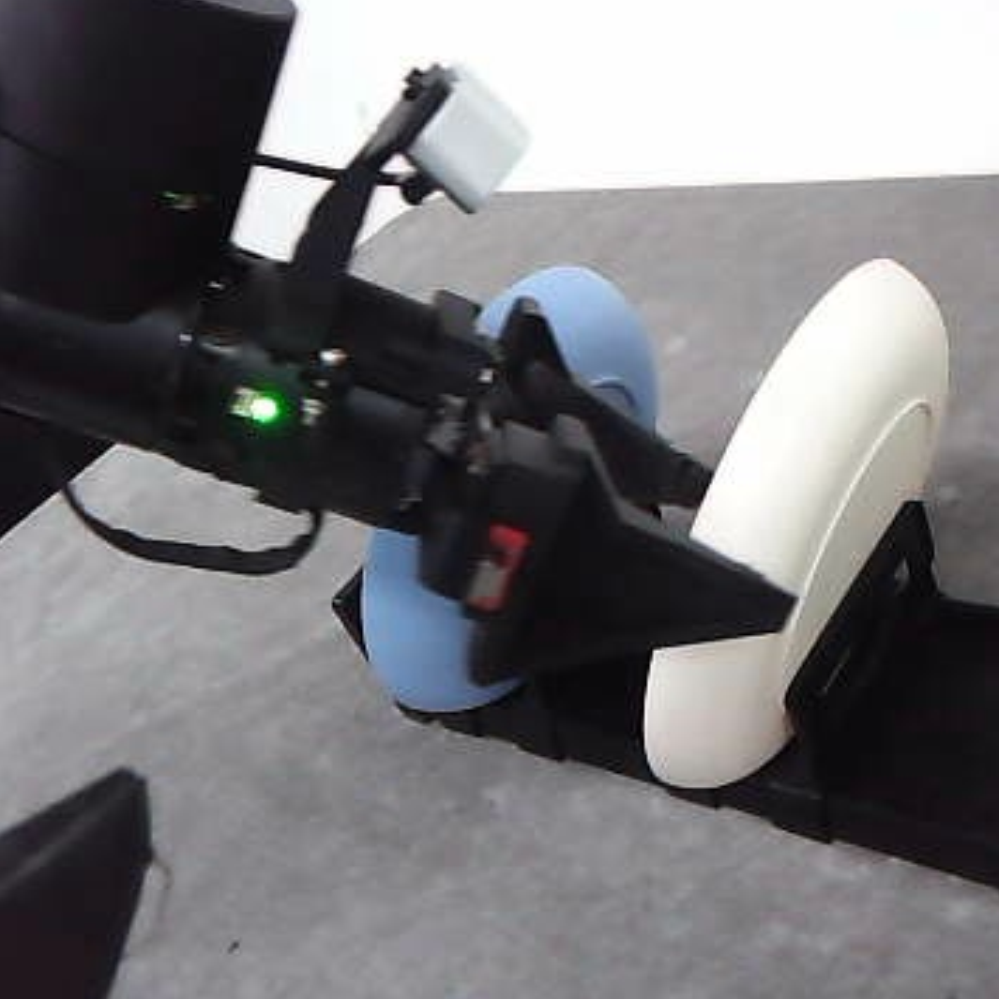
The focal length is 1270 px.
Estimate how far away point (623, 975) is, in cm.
45.9
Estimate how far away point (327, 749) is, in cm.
61.6
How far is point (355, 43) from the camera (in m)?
1.066
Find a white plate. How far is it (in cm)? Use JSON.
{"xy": [834, 443], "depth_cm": 36.3}
